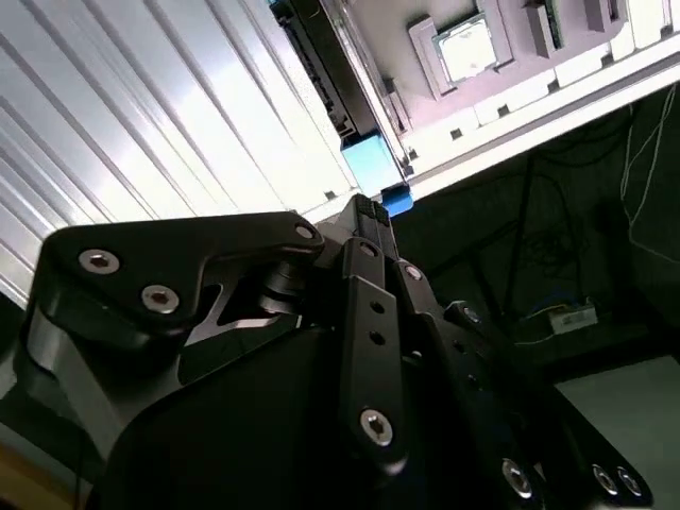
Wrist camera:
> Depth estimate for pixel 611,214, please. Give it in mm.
Looks like 1297 millimetres.
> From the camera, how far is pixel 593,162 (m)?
I'd estimate 1.21 metres.
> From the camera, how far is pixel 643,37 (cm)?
It's 30 centimetres away.
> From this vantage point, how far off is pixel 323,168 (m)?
I'd say 0.37 metres.
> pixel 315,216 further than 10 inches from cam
Yes
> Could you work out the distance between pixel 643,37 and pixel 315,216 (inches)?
They're about 11 inches apart.
